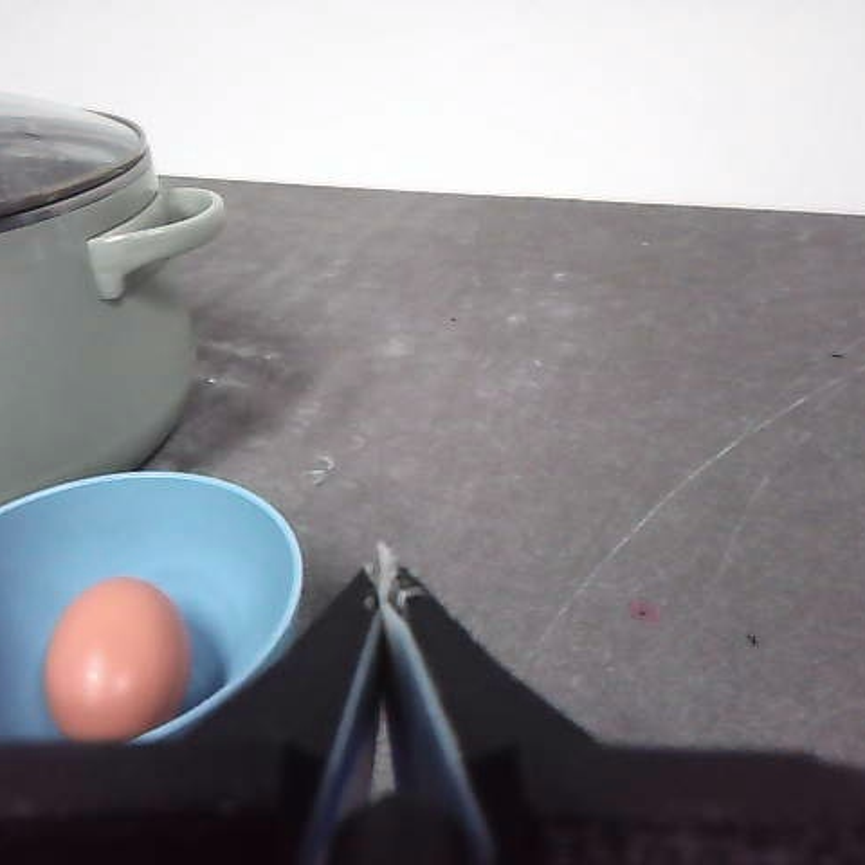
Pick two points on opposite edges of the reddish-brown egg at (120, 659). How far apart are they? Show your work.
Physical size ~ 4.3 cm
Endpoints: (45, 659), (190, 659)
Apparent size = 190 - 45 = 145 px
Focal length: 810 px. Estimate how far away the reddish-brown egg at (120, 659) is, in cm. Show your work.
Depth = focal length * physical size / apparent size = 810 * 4.3 / 145 = 24.0 cm
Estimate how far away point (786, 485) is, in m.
0.36
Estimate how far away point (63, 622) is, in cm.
25.3
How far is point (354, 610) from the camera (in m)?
0.11
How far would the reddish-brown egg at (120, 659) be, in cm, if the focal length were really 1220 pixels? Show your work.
Depth = focal length * physical size / apparent size = 1220 * 4.3 / 145 = 36.2 cm
